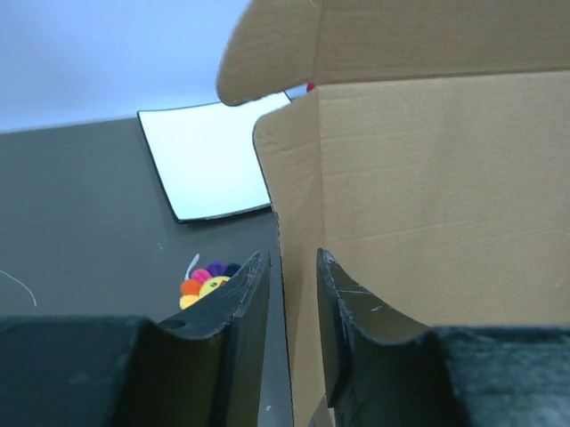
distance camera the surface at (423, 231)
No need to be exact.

20 centimeters.

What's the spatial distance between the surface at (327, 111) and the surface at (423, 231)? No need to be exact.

9 centimeters.

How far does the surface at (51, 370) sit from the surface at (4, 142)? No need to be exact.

55 centimeters.

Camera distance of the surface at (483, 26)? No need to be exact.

16 centimeters.

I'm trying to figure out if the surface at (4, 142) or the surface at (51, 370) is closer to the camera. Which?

The surface at (51, 370).

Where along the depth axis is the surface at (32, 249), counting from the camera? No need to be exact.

34 centimeters.

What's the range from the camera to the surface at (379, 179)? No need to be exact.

18 centimeters.

